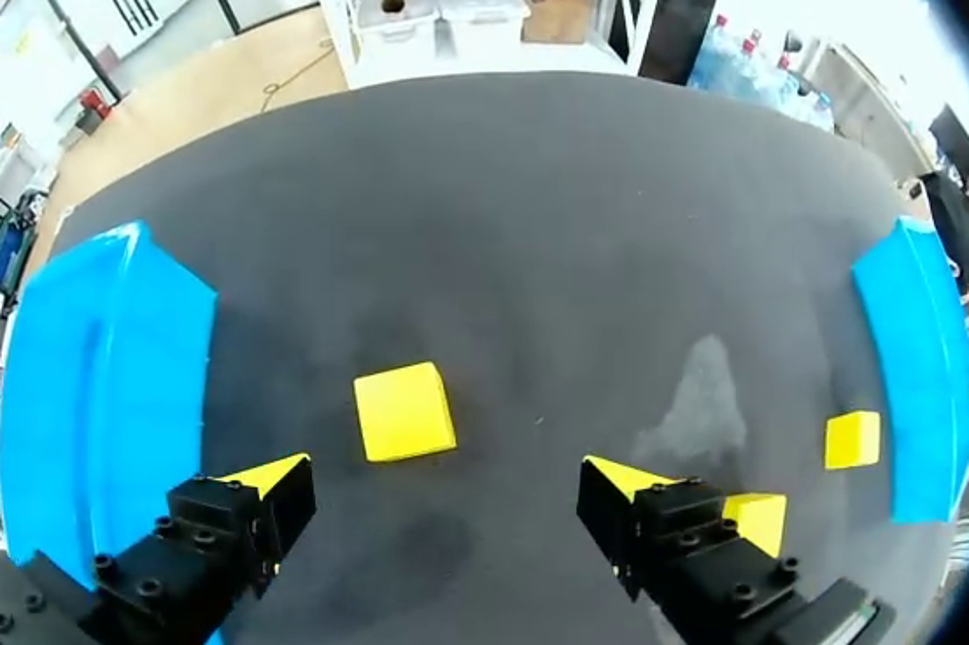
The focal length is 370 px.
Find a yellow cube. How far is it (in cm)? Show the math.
Position in the image: (402, 402)
Edges: (360, 423), (447, 403)
Size in pixels = √((447 - 360)² + (423 - 403)²) = 89 px
Physical size ≈ 3.1 cm
Depth = focal length · physical size / size in pixels = 370 · 3.1 / 89 = 12.9 cm
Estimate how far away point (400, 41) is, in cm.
99.7
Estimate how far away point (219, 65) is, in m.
1.683
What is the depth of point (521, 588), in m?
0.123
